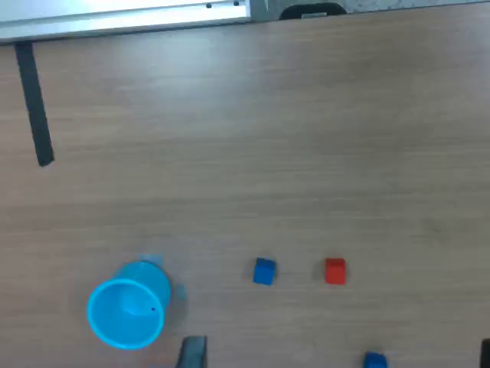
the cube at (264, 272), width
(in centimetres)
-> 2.7 centimeters
